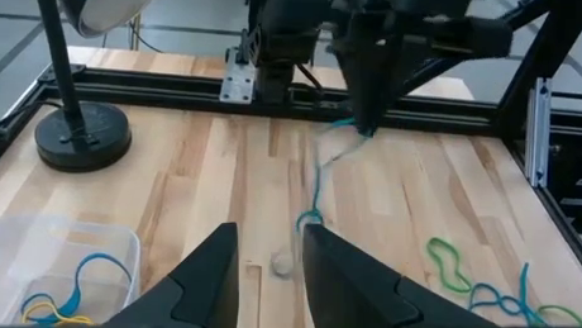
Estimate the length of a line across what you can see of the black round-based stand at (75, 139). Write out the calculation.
Actual span ≈ 12.0 cm
Endpoints: (38, 151), (128, 124)
Span in the image = √((128 - 38)² + (151 - 124)²) = 94 px
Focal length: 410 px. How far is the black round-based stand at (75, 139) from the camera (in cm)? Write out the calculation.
Depth = focal length · actual span / span in the image = 410 · 12.0 / 94 = 52.3 cm
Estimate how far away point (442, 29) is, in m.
0.306
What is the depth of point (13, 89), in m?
2.220
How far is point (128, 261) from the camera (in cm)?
43.5
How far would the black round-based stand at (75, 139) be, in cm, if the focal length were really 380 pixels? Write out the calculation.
Depth = focal length · actual span / span in the image = 380 · 12.0 / 94 = 48.5 cm
